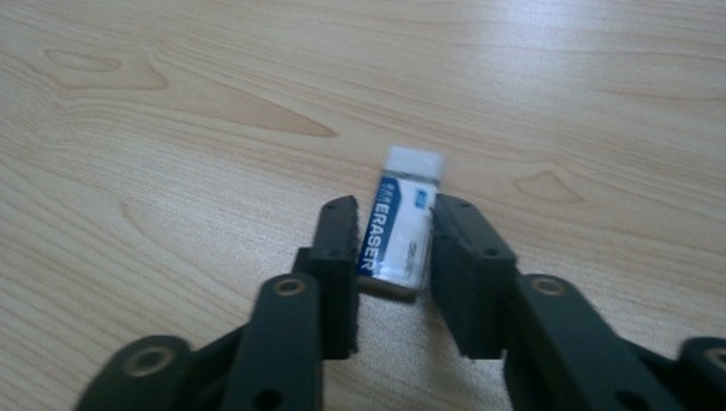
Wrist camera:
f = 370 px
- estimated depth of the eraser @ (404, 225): 9.1 centimetres
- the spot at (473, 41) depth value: 15.1 centimetres
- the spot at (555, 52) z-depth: 14.7 centimetres
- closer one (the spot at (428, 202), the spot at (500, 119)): The spot at (428, 202)
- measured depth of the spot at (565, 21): 15.4 centimetres
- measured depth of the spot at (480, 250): 6.9 centimetres
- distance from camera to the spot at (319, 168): 12.7 centimetres
